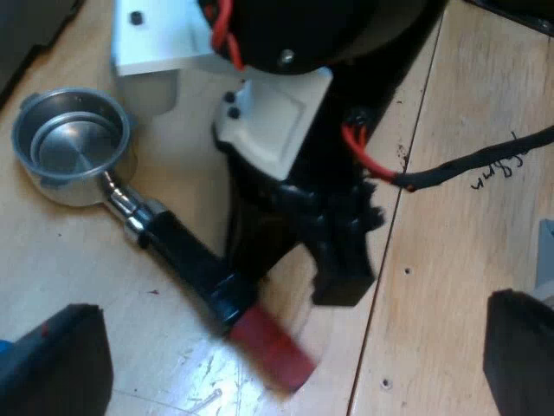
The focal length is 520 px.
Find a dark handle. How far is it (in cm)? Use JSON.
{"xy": [229, 294], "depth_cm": 27.0}
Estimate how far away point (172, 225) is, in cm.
28.6
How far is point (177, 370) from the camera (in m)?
0.28
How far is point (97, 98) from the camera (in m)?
0.29
